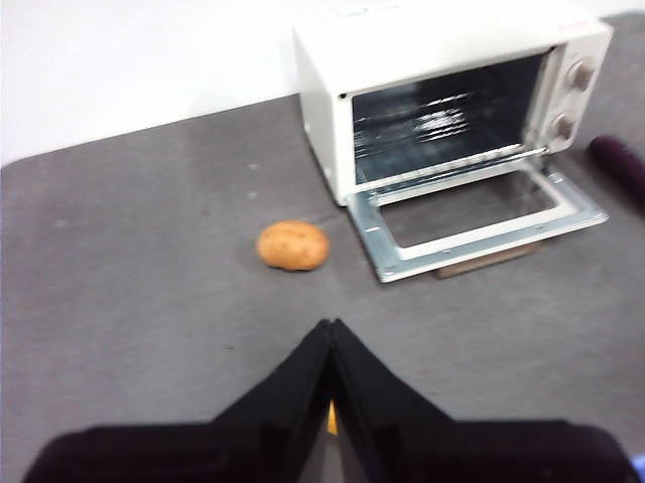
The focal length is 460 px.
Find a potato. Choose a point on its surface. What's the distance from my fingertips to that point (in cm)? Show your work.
Where the fingertips would meet: pixel (333, 351), depth ≈ 12.3 cm
Potato: pixel (293, 247), depth ≈ 56.8 cm
Ahead = object depth - fingertip depth = 56.8 - 12.3 = 44.5 cm
Right of the fingertips ≈ -4.6 cm
Down from the fingertips ≈ -2.3 cm
Straight-line distance = sqrt(ahead^2 + right^2 + down^2) = sqrt(44.5^2 + (-4.6)^2 + (-2.3)^2) = 44.8 cm
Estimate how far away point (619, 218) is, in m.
0.62
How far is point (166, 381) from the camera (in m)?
0.51
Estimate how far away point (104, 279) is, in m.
0.62
